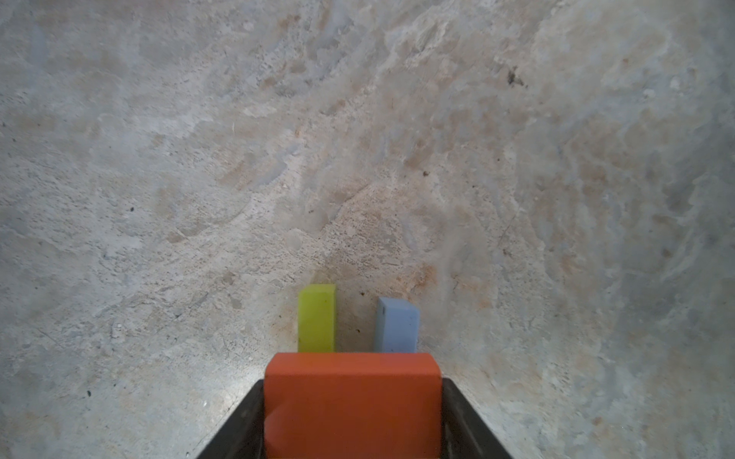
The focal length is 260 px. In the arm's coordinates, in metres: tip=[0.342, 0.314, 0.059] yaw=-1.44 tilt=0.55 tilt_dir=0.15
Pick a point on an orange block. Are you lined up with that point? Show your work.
Orange block: pixel (348, 405)
Spot straight below the gripper: (350, 395)
Offset right in the image ≈ -0.001 m
Offset up in the image ≈ 0.003 m
Image right, in the arm's axes = (cos(yaw), sin(yaw)) = (cos(-1.44), sin(-1.44)) = (0.130, -0.991)
Image up, in the arm's axes = (-sin(yaw), cos(yaw)) = (0.991, 0.130)
Move = offset right × image right + offset up × image up = -0.001 × (0.130, -0.991) + 0.003 × (0.991, 0.130) = (0.003, 0.001) m
Target = tip + move = (0.342, 0.314) + (0.003, 0.001) = (0.345, 0.315) m
Distance to move = √(0.003² + 0.001²) = 0.003 m
Lined up (within 0.02 m)? 0.003 < 0.02, so yes
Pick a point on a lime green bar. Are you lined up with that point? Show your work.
Lime green bar: pixel (322, 340)
Spot straight below the gripper: (350, 395)
Offset right in the image ≈ -0.011 m
Offset up in the image ≈ 0.016 m
Image right, in the arm's axes = (cos(yaw), sin(yaw)) = (cos(-1.44), sin(-1.44)) = (0.130, -0.991)
Image up, in the arm's axes = (-sin(yaw), cos(yaw)) = (0.991, 0.130)
Move = offset right × image right + offset up × image up = -0.011 × (0.130, -0.991) + 0.016 × (0.991, 0.130) = (0.014, 0.013) m
Target = tip + move = (0.342, 0.314) + (0.014, 0.013) = (0.356, 0.327) m
Distance to move = √(0.014² + 0.013²) = 0.019 m
Lined up (within 0.02 m)? 0.019 < 0.02, so yes
